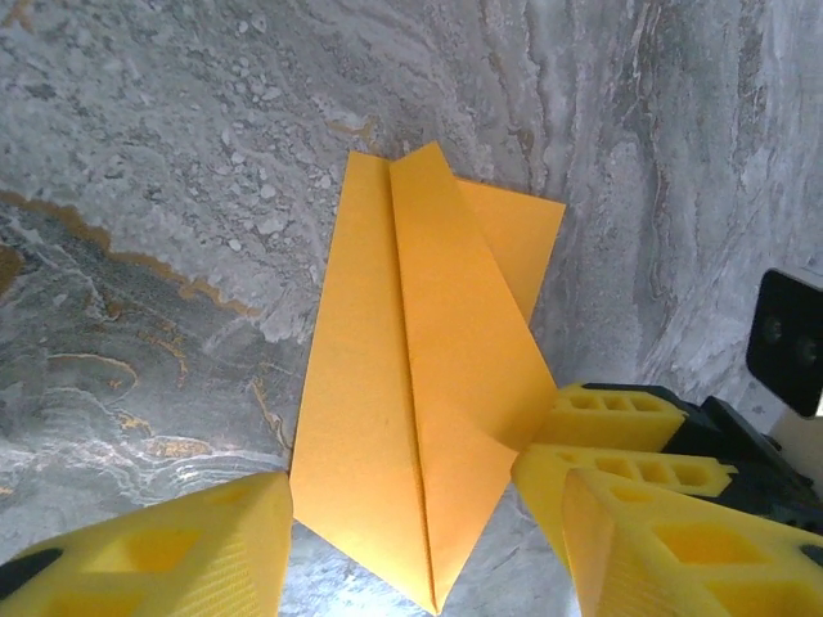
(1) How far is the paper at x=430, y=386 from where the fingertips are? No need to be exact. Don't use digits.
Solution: Seven centimetres.
